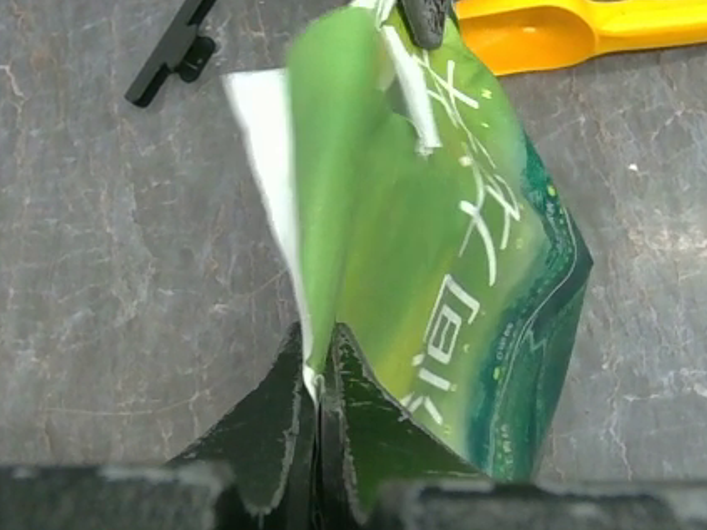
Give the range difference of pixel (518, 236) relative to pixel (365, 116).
3.9 inches
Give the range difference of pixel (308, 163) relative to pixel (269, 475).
2.4 inches
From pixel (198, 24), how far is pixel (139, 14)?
2.2 inches
